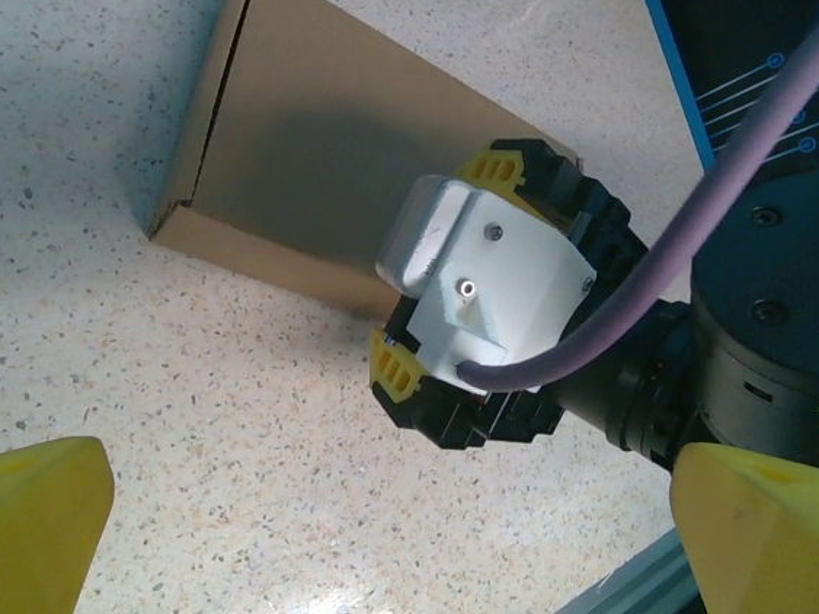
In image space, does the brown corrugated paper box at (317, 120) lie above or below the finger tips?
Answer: above
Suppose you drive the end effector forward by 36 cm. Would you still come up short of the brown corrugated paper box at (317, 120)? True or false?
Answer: false
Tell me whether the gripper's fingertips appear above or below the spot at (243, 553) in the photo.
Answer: above
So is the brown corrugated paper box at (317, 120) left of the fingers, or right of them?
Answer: left
